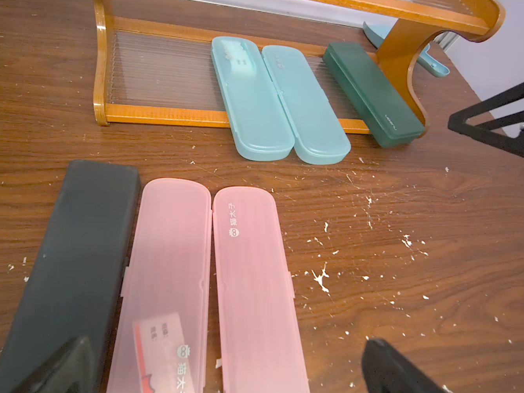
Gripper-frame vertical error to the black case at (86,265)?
65 mm down
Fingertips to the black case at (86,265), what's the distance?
about 181 mm
